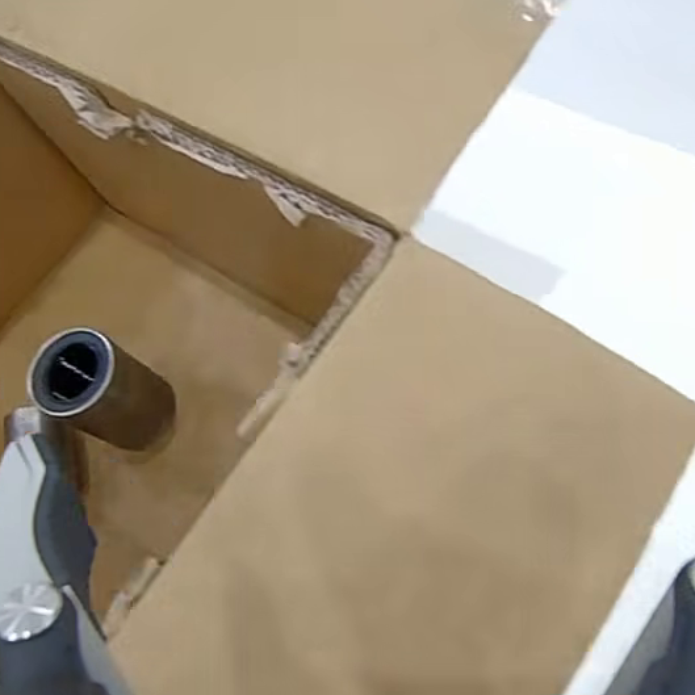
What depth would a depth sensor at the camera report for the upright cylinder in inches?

12.7

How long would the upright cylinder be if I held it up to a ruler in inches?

3.2

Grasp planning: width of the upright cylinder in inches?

1.9

